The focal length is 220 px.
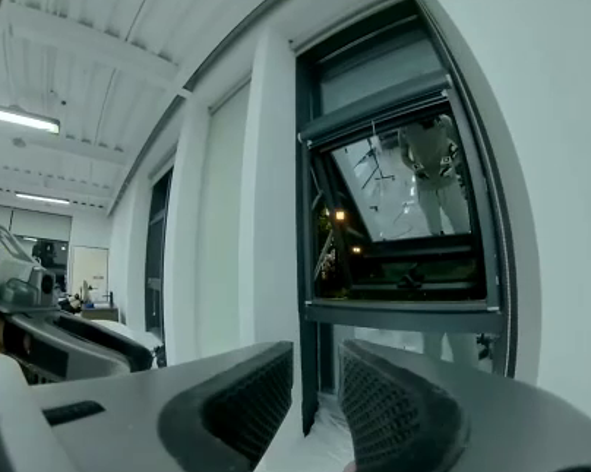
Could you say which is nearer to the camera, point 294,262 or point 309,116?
point 294,262

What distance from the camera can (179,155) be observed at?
1.611 metres

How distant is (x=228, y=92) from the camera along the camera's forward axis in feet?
5.069

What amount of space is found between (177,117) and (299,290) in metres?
2.062

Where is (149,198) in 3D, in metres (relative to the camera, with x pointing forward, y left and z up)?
(2.842, 2.062, 0.529)

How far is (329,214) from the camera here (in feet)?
3.639

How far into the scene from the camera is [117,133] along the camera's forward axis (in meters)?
2.302

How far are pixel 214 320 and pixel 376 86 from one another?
1654 millimetres

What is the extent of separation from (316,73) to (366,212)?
0.992 metres

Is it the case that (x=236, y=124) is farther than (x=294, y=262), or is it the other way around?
(x=236, y=124)

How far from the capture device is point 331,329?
1.017 metres

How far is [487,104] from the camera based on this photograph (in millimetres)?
479

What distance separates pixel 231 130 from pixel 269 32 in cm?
67.3

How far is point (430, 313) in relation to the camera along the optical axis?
23.69 inches

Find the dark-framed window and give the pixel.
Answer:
(408, 214)

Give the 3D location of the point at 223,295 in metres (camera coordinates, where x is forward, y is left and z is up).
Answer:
(1.225, 0.416, -0.342)

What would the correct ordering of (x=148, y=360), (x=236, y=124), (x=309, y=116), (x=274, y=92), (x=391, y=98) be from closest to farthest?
1. (x=148, y=360)
2. (x=391, y=98)
3. (x=274, y=92)
4. (x=309, y=116)
5. (x=236, y=124)

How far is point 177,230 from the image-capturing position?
1453 mm
